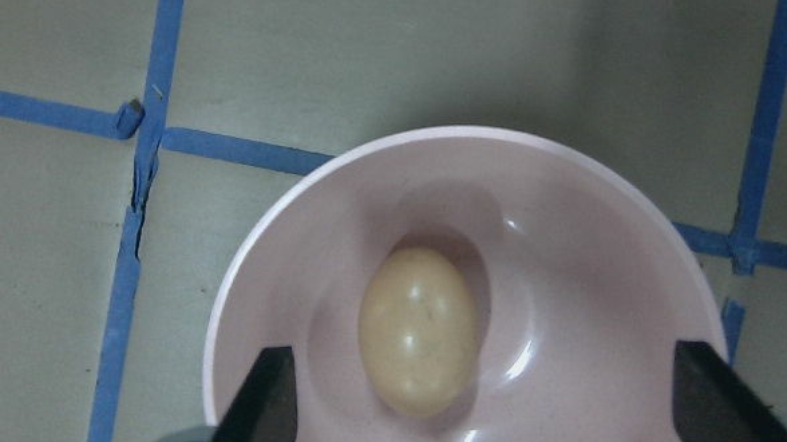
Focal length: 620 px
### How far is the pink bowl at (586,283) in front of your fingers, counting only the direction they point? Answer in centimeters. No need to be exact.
About 6 cm.

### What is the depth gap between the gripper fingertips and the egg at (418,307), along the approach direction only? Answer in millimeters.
It's 46 mm.

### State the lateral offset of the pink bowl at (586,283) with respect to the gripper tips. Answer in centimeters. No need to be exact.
It's 4 cm to the right.

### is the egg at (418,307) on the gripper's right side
Nope

